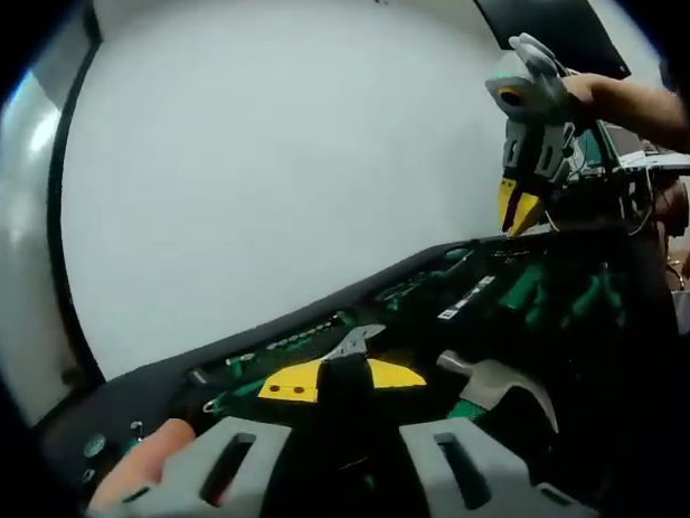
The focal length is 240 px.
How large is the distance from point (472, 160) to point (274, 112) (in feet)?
2.870

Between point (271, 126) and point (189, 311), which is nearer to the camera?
point (189, 311)

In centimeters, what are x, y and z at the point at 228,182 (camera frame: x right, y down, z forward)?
(-31.2, -20.2, 55.8)

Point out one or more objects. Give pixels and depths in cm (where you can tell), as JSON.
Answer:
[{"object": "hammer", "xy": [497, 384], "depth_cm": 10.0}, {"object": "toolbox", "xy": [156, 397]}, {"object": "white desk", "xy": [267, 168], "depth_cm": 59.8}, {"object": "adjustable wrench", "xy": [356, 342], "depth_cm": 22.7}]

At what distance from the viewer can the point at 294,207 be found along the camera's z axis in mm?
626

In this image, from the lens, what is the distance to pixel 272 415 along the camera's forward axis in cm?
6.2

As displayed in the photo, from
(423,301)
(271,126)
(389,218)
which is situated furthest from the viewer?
(389,218)

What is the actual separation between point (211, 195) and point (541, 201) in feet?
2.184

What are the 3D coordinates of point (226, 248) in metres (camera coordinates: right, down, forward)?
(-0.304, -0.025, 0.555)

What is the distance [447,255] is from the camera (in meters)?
0.445

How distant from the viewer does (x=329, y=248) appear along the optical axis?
25.99 inches

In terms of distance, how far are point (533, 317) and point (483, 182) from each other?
3.420 feet

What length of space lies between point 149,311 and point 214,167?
0.430m

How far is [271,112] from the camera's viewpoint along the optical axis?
1.960ft

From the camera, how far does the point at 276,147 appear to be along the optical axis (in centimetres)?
60.7

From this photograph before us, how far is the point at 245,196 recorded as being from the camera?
57.6 centimetres

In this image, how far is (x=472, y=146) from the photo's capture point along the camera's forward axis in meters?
0.932

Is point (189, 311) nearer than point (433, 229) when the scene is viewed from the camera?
Yes
